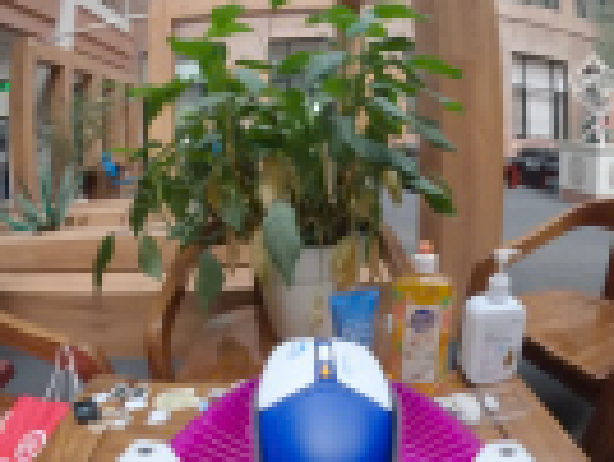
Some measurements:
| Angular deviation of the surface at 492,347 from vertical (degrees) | 1 |
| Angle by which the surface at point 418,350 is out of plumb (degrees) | 1 |
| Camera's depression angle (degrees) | 13 |
